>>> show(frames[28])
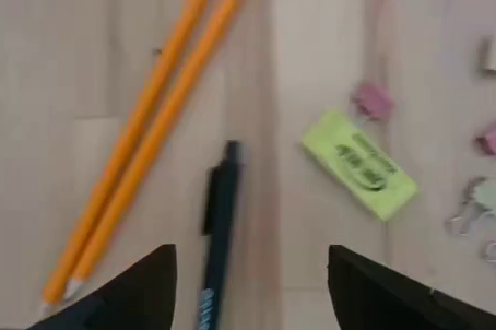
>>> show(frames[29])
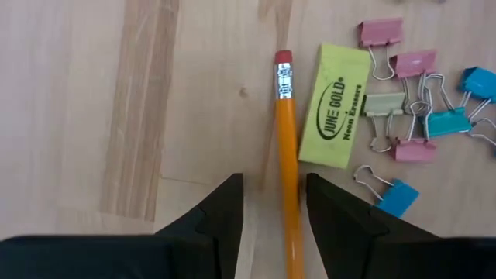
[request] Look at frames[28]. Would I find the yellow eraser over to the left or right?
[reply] right
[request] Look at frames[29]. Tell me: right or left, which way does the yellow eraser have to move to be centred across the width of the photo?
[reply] left
